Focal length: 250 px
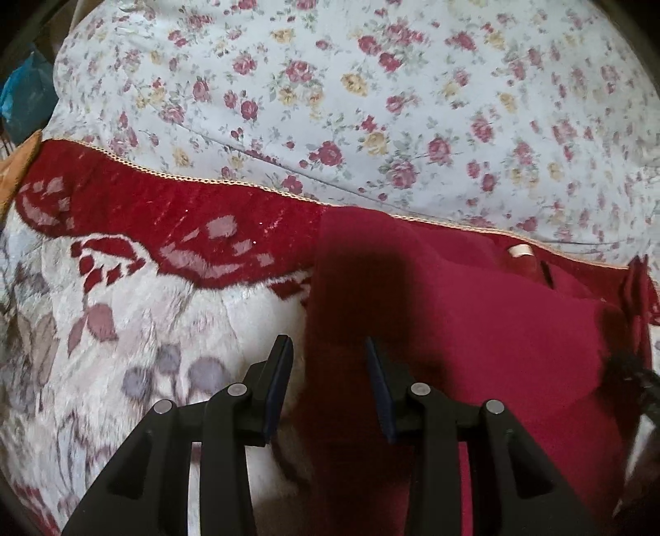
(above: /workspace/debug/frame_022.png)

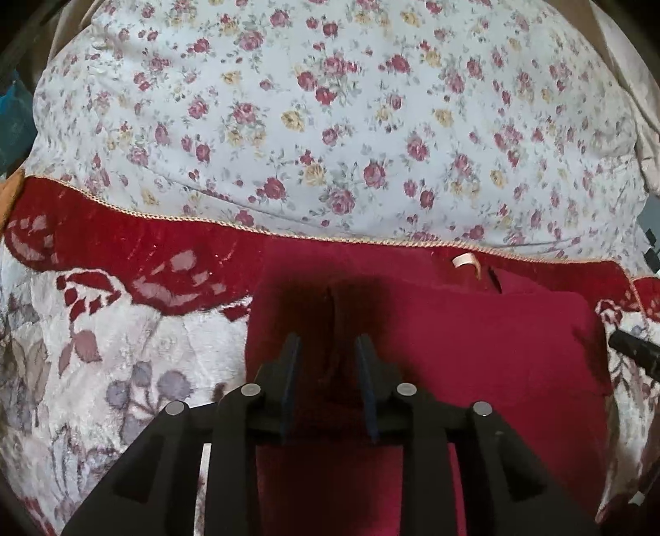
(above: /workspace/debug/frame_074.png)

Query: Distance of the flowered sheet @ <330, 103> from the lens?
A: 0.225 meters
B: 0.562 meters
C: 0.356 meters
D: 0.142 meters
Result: A
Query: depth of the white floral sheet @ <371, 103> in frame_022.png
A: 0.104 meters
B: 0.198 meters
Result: B
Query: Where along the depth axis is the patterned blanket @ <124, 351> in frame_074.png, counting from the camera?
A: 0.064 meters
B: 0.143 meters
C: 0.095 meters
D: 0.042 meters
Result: B
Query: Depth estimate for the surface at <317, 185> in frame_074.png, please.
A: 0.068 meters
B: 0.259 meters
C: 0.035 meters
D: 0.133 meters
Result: B
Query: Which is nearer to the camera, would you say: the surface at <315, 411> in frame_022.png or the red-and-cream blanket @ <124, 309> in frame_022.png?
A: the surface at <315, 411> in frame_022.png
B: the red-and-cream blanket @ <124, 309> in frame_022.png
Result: A
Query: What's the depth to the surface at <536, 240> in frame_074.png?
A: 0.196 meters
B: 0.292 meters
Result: B
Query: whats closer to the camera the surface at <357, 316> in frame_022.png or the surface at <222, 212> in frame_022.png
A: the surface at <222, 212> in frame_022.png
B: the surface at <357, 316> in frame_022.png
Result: B
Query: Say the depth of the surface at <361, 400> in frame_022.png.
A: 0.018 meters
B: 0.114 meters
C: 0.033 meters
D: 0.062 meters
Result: B
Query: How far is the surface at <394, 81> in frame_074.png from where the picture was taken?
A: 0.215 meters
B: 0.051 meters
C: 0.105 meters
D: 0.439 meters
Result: A
